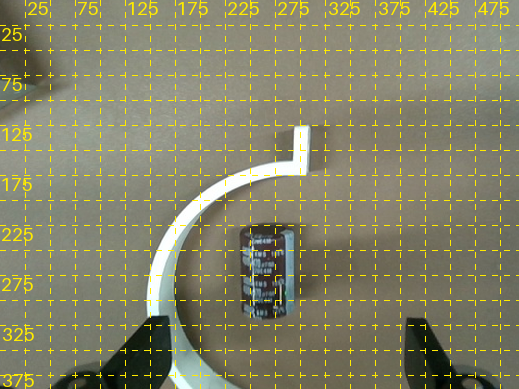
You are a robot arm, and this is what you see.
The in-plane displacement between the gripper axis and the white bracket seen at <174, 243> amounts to 6 centimetres left and 3 centimetres up.
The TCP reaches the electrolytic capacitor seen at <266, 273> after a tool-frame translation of 1 centimetre left, 1 centimetre up and 4 centimetres forward.
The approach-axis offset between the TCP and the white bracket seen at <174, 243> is 5 centimetres.
